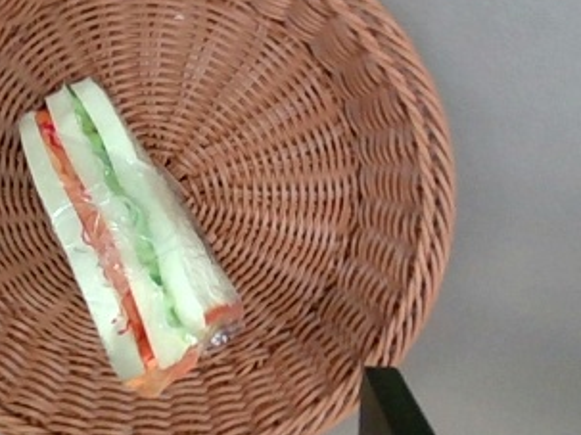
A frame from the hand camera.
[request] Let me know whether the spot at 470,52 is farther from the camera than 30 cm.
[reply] Yes.
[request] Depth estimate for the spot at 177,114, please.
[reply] 37.8 cm.
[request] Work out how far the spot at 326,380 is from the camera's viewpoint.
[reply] 40.0 cm.
